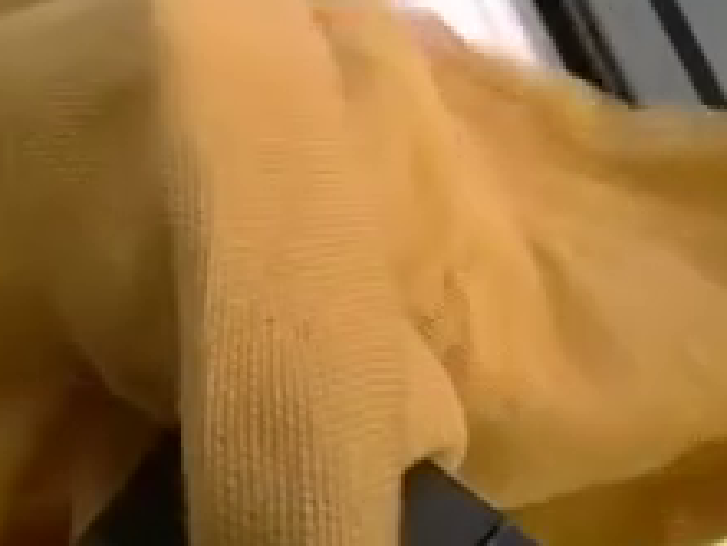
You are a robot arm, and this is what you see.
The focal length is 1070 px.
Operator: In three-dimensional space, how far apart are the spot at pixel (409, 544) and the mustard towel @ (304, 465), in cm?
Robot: Just about 1.0 cm.
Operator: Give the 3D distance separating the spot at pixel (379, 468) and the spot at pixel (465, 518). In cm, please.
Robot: My estimate is 0.9 cm.
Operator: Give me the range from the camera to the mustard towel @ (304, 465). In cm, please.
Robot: About 7.1 cm from the camera.
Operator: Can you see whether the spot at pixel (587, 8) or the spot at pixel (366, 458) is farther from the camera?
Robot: The spot at pixel (587, 8) lies farther out.
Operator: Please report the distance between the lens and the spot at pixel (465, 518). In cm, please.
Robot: Around 7.9 cm.
